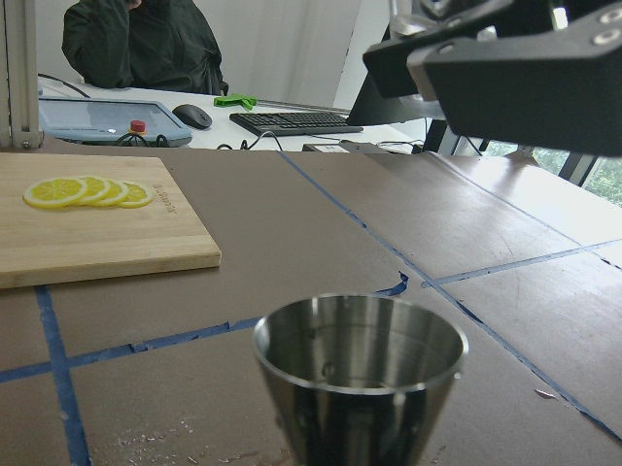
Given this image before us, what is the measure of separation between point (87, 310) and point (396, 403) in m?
0.295

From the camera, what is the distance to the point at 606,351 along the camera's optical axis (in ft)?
1.665

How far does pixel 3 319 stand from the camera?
13.22 inches

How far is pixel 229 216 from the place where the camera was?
0.559 m

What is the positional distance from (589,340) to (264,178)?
1.567ft

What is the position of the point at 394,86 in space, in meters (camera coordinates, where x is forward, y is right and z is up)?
(0.186, 0.034, 0.061)

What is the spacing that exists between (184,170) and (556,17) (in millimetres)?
564

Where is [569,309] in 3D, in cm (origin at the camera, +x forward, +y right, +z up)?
(57.3, 32.7, -9.4)

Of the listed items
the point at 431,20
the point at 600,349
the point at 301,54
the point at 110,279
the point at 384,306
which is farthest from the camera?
the point at 301,54

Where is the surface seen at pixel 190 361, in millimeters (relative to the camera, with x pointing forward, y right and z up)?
(347, -93, -97)

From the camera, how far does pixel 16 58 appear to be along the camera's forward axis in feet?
1.686

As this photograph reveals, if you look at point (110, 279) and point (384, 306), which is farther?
point (110, 279)

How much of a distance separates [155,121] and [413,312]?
0.934 m

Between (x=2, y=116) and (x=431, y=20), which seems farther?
(x=2, y=116)

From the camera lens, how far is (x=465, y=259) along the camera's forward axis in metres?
0.623

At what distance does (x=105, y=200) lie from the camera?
0.473m

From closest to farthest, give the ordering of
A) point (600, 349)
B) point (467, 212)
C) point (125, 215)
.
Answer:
point (125, 215) < point (600, 349) < point (467, 212)

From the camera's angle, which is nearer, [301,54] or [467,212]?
[467,212]

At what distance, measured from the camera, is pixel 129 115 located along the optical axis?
39.39 inches

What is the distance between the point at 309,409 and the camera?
164 mm

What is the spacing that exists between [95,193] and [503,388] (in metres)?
0.445

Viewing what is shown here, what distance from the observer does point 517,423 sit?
0.377 meters

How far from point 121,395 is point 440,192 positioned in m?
0.677
